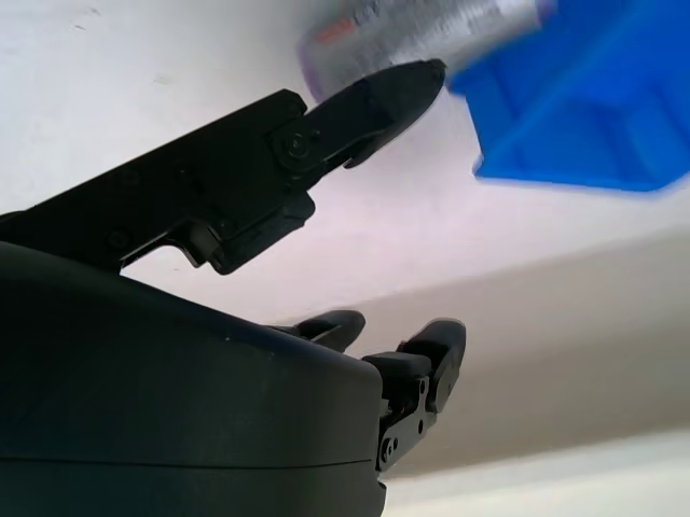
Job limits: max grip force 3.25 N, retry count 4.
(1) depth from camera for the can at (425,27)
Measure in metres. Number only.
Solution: 0.175
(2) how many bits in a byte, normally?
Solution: 8 bits
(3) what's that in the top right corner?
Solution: It's a blue plastic container, like a bin or tray, partly cut off by the frame.
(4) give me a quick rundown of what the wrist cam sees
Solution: Black robotic fingers and a dark housing fill the left and lower part of the view, over a pale surface. A bright blue plastic container is at the upper right, with a blurry greyish cylindrical item next to it. The lower right is a plain greyish-beige area with a paler strip below it.
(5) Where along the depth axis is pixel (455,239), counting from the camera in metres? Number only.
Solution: 0.362
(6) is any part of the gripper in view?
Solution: Yes, its black fingers are clearly in view.
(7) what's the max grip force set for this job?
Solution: The max grip force is 3.25 N.
